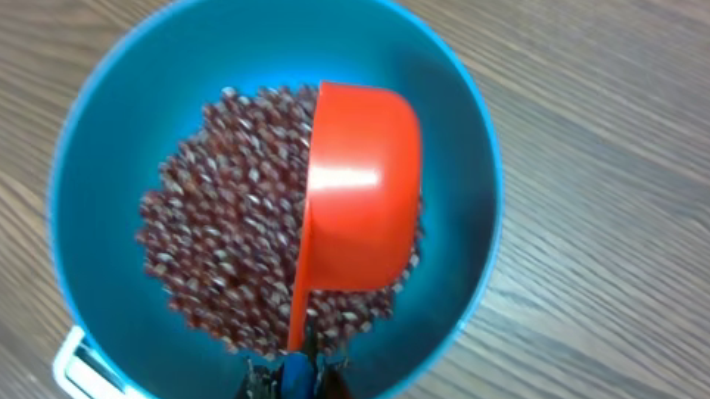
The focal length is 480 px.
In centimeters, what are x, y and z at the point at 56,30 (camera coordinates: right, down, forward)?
(-20.0, -11.4, 30.6)

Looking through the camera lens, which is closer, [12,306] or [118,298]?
[118,298]

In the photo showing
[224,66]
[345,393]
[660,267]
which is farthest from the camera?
[660,267]

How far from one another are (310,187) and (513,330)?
0.179 m

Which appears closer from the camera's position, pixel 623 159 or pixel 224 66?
pixel 224 66

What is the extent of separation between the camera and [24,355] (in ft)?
0.865

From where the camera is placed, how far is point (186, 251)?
0.213 m

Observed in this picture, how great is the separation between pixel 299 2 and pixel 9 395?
10.84 inches

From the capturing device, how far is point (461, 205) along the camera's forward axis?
0.195 meters

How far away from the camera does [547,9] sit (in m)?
0.290

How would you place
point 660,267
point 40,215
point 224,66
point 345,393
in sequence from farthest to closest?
point 40,215
point 660,267
point 224,66
point 345,393

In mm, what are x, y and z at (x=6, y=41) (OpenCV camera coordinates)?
(-237, -108, 307)

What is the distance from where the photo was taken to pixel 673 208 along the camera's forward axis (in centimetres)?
26.3

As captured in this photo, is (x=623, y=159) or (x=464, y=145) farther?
(x=623, y=159)

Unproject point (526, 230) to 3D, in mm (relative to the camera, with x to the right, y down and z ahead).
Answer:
(91, 17, 265)

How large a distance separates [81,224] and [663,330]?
279 millimetres

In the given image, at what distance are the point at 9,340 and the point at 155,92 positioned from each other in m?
0.189

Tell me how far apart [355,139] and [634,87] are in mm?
221

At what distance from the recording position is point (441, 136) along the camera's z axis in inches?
8.03

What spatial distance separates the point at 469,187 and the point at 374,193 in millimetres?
76

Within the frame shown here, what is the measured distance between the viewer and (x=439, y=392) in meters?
0.250

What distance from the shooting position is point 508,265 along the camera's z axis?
0.857ft

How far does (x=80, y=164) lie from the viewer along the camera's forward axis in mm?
184
